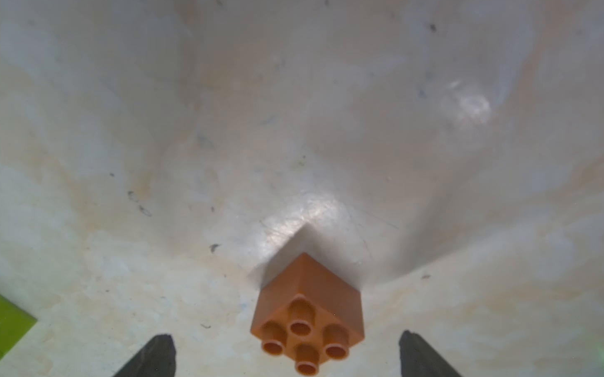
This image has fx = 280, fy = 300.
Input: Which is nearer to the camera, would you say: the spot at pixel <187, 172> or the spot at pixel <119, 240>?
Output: spot at pixel <187, 172>
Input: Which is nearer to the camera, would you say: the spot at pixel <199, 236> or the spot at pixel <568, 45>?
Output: spot at pixel <568, 45>
